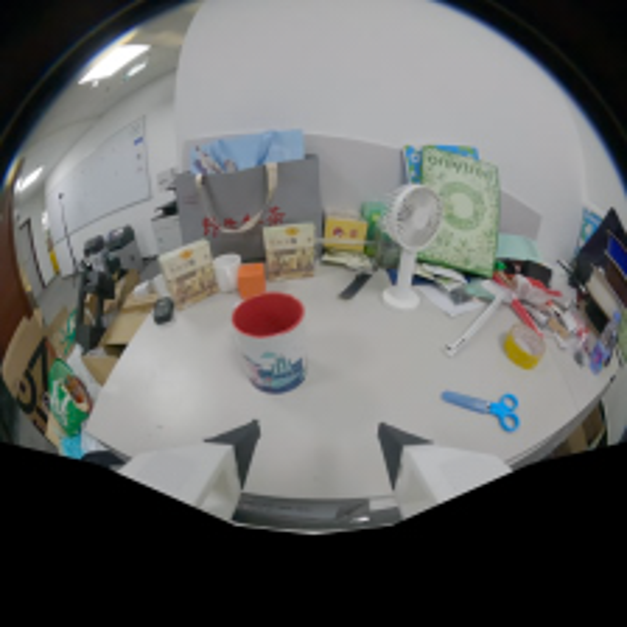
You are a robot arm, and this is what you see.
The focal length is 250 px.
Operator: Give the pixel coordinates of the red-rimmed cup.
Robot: column 270, row 342
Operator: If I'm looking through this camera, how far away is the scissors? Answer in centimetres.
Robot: 23.7
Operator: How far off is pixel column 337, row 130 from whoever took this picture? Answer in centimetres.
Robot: 46.4
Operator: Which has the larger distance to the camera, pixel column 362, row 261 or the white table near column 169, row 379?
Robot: pixel column 362, row 261
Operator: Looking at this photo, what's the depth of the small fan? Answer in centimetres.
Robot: 34.9
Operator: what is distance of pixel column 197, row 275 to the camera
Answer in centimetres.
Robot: 42.8
